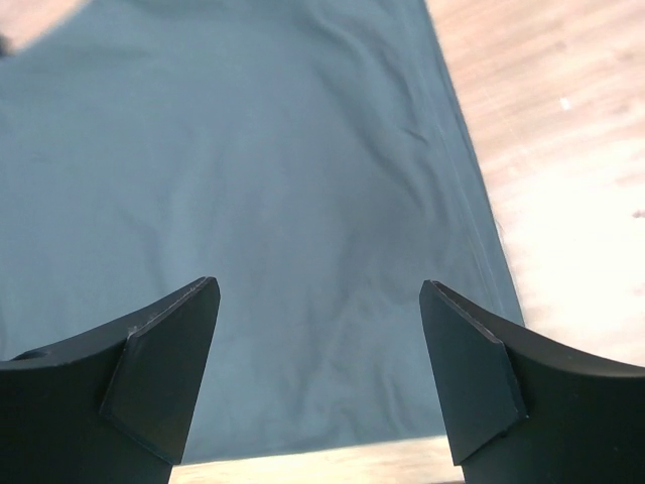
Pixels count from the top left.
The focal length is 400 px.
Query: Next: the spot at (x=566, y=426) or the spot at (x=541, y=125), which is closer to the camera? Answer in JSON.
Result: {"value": "spot at (x=566, y=426)"}
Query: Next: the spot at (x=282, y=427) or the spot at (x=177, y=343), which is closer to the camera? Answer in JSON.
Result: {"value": "spot at (x=177, y=343)"}
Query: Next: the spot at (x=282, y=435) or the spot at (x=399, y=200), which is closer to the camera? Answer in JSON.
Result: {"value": "spot at (x=399, y=200)"}
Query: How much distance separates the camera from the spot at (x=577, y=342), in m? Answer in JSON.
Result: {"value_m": 0.260}
